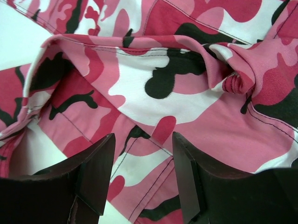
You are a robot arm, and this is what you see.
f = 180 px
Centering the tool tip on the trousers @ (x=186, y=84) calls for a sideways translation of 43 mm to the right.
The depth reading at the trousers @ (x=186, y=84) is 189 mm.
